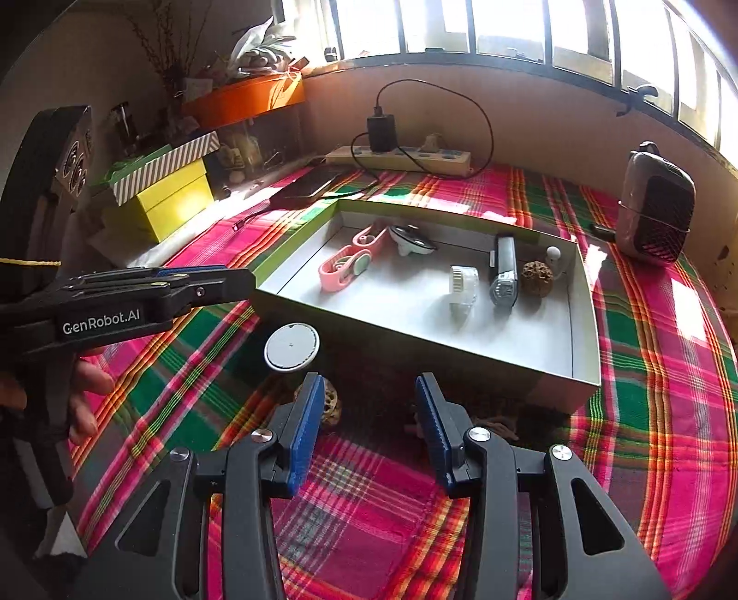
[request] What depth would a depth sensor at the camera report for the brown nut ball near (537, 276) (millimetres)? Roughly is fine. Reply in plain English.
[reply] In this image, the depth of the brown nut ball near (537, 276) is roughly 188 mm.
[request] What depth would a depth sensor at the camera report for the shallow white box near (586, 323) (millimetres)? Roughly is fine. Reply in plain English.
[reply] In this image, the depth of the shallow white box near (586, 323) is roughly 148 mm.
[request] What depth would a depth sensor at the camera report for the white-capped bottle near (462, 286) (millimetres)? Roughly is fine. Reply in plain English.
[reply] In this image, the depth of the white-capped bottle near (462, 286) is roughly 188 mm.
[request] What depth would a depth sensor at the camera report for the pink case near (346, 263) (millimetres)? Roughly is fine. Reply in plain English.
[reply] In this image, the depth of the pink case near (346, 263) is roughly 224 mm.
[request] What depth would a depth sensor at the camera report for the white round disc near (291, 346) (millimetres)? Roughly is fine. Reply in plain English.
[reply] In this image, the depth of the white round disc near (291, 346) is roughly 156 mm.
